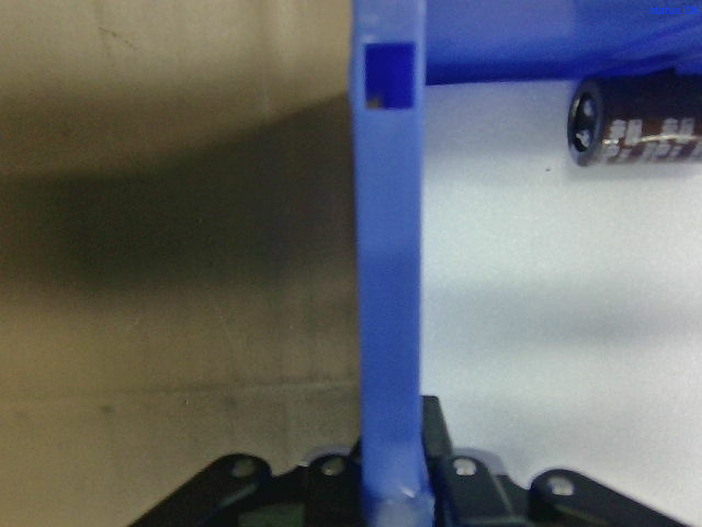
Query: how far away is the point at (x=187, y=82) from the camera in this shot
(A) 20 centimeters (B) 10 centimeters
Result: (A) 20 centimeters
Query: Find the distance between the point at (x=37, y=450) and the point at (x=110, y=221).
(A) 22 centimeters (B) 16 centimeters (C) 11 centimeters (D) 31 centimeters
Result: (C) 11 centimeters
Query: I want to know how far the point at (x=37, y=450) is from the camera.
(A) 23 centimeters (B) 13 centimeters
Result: (A) 23 centimeters
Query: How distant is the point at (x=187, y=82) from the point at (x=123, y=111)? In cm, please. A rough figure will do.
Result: 3 centimeters
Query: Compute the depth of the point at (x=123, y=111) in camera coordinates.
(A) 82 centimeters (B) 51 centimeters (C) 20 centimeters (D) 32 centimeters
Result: (C) 20 centimeters
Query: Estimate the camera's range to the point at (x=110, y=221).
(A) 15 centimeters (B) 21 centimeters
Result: (B) 21 centimeters
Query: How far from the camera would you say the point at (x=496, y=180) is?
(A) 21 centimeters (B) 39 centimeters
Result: (A) 21 centimeters
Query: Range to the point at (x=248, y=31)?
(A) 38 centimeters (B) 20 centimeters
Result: (B) 20 centimeters
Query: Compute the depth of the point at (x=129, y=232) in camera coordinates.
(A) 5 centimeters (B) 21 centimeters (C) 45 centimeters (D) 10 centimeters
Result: (B) 21 centimeters
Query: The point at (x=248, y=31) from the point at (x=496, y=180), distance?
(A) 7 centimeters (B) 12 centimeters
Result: (B) 12 centimeters
